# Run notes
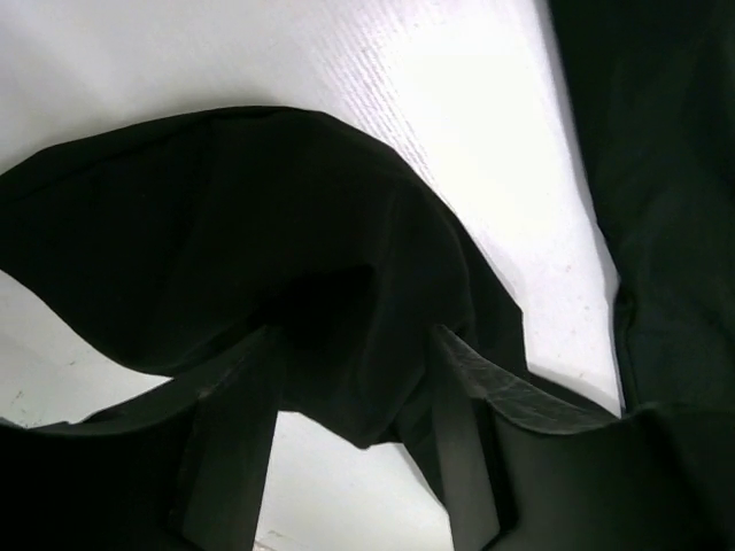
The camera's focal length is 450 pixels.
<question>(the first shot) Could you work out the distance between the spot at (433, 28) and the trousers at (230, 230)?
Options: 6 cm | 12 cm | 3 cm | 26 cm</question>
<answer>12 cm</answer>
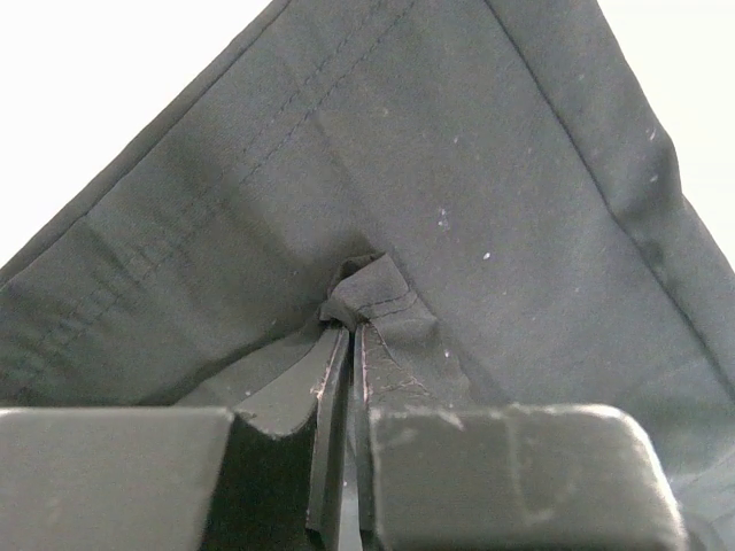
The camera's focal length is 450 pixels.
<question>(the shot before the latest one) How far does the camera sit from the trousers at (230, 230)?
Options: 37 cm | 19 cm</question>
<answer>19 cm</answer>
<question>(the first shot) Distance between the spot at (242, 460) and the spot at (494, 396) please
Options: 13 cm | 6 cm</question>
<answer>6 cm</answer>
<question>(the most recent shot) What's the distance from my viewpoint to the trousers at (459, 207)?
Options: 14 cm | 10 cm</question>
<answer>14 cm</answer>
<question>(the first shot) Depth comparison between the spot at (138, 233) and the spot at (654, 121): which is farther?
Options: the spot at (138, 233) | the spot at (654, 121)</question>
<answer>the spot at (654, 121)</answer>
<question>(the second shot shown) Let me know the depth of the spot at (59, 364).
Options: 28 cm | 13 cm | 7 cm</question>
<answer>13 cm</answer>
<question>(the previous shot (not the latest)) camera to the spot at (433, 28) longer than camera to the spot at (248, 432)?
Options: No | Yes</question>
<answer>Yes</answer>
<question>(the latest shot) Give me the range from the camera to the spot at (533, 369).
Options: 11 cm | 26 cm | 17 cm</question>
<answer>17 cm</answer>
